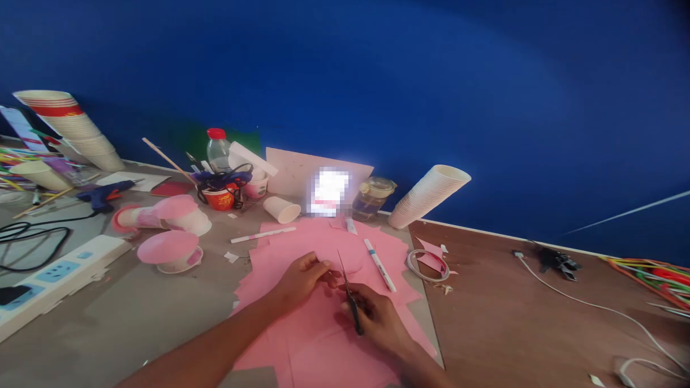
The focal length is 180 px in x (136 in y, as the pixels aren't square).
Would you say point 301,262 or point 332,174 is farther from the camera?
point 332,174

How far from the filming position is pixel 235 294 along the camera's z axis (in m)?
0.280

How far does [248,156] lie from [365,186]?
0.278 metres

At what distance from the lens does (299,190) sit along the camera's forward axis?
494mm

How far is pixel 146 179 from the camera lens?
426mm

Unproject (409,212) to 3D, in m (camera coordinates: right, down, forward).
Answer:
(0.149, 0.059, 0.450)

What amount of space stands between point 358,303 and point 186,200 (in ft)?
1.254

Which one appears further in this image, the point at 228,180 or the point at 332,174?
the point at 332,174

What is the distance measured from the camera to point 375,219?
525 millimetres

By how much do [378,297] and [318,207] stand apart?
0.259m

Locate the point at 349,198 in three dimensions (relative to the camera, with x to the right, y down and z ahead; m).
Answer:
(0.009, 0.013, 0.452)

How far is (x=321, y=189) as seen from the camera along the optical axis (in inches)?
17.41

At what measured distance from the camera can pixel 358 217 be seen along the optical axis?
0.501m

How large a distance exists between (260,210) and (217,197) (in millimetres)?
111

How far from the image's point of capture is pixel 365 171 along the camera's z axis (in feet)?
1.408

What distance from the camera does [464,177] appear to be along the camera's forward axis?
1.204 ft

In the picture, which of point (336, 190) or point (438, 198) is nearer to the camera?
point (438, 198)

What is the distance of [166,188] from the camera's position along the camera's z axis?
1.399ft

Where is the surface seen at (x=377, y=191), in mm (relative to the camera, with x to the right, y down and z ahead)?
(68, -8, 409)

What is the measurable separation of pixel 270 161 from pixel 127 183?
1.279ft

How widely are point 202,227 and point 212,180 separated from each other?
13.7 cm
